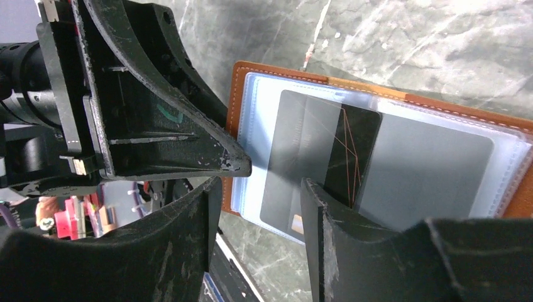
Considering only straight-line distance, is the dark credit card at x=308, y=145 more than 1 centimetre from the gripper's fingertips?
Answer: Yes
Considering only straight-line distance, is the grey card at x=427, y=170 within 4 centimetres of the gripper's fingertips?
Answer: No
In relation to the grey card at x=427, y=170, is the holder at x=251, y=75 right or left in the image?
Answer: Left
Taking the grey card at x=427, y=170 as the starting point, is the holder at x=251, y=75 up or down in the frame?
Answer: Up
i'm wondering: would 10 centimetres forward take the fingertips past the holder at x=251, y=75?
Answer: Yes
